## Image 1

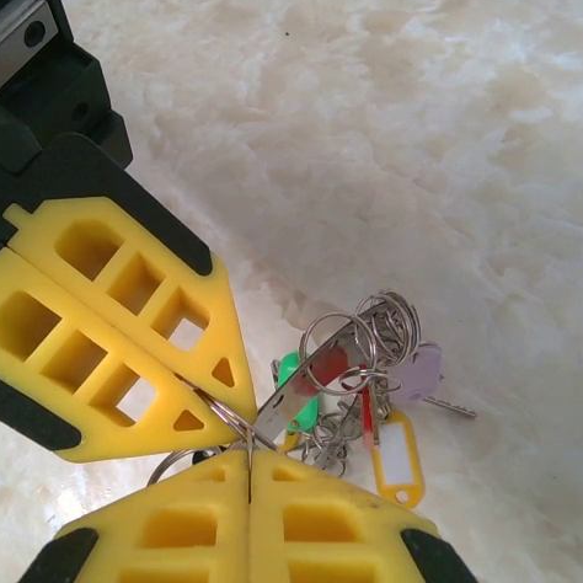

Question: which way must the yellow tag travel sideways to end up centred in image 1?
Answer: Left.

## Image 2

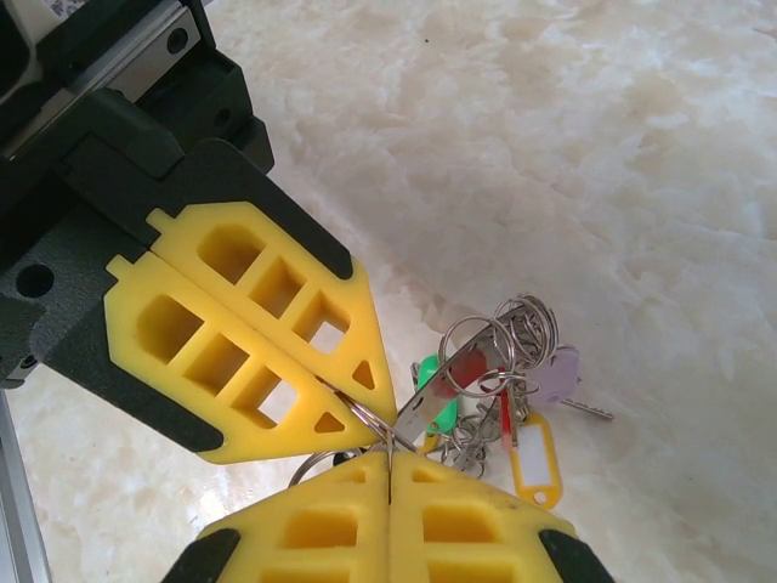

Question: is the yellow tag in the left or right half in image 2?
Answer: Right.

